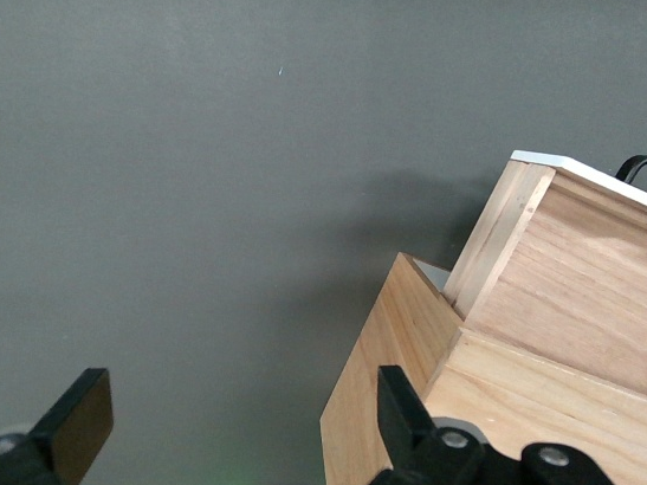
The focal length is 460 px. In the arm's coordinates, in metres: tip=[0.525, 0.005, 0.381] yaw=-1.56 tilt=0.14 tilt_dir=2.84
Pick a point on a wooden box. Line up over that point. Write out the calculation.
Wooden box: pixel (465, 392)
Where the gripper would land: (279, 204)
Error right in the picture ≈ 0.153 m
Error up in the picture ≈ -0.118 m
Picture right, in the arm's axes = (cos(yaw), sin(yaw)) = (cos(-1.56), sin(-1.56)) = (0.011, -1.000)
Picture up, in the arm's axes = (-sin(yaw), cos(yaw)) = (1.000, 0.011)
Move = error right × picture right + error up × picture up = 0.153 × (0.011, -1.000) + (-0.118) × (1.000, 0.011) = (-0.116, -0.154) m
New position = tip + move = (0.525, 0.005) + (-0.116, -0.154) = (0.409, -0.149) m
Length of the move = √((-0.116)² + (-0.154)²) = 0.193 m
Lined up to begin with (within 0.02 m)? 0.193 ≥ 0.02, so no
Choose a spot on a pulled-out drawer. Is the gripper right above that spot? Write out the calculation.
Pulled-out drawer: pixel (567, 290)
Where the gripper would land: (279, 204)
Error right in the picture ≈ 0.273 m
Error up in the picture ≈ -0.064 m
Picture right, in the arm's axes = (cos(yaw), sin(yaw)) = (cos(-1.56), sin(-1.56)) = (0.011, -1.000)
Picture up, in the arm's axes = (-sin(yaw), cos(yaw)) = (1.000, 0.011)
Move = error right × picture right + error up × picture up = 0.273 × (0.011, -1.000) + (-0.064) × (1.000, 0.011) = (-0.061, -0.274) m
New position = tip + move = (0.525, 0.005) + (-0.061, -0.274) = (0.464, -0.269) m
Length of the move = √((-0.061)² + (-0.274)²) = 0.281 m
Lined up (within 0.02 m)? 0.281 ≥ 0.02, so no
